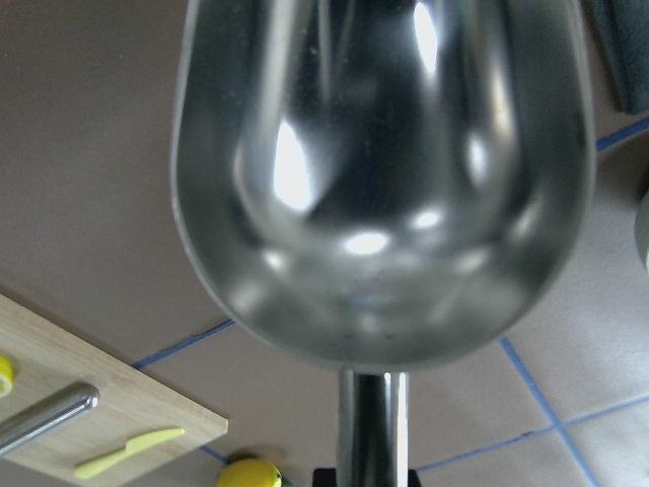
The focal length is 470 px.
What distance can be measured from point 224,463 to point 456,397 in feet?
1.052

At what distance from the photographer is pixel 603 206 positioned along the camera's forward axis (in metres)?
0.382

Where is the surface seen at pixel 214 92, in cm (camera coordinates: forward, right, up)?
(11.1, -2.6, 3.5)

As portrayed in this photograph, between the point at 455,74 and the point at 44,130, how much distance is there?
0.993ft

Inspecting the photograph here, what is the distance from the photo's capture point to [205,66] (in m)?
0.110

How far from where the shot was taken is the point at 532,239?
12.8 centimetres

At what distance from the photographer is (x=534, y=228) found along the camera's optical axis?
0.126 meters

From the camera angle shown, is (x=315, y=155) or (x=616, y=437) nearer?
(x=315, y=155)

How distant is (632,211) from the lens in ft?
1.266

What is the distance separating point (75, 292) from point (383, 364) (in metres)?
0.397

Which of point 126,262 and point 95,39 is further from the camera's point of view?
point 126,262

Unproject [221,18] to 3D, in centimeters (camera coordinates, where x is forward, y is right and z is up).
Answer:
(10.8, -2.4, 5.2)

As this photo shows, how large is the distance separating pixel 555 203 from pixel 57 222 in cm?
35.8

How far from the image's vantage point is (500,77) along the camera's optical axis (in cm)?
11.4

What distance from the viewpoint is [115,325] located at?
447 mm

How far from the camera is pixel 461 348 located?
130mm

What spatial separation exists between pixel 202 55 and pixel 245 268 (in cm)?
5.1

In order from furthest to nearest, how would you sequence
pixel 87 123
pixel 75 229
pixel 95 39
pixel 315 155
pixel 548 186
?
pixel 75 229, pixel 87 123, pixel 95 39, pixel 548 186, pixel 315 155

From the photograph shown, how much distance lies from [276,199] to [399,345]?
41 millimetres

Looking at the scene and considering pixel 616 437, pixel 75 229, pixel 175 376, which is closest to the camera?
pixel 75 229

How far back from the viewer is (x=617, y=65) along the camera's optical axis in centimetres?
30.3

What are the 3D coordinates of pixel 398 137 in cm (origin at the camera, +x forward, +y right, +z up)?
(11.1, 1.7, 2.5)

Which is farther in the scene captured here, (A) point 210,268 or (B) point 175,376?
(B) point 175,376
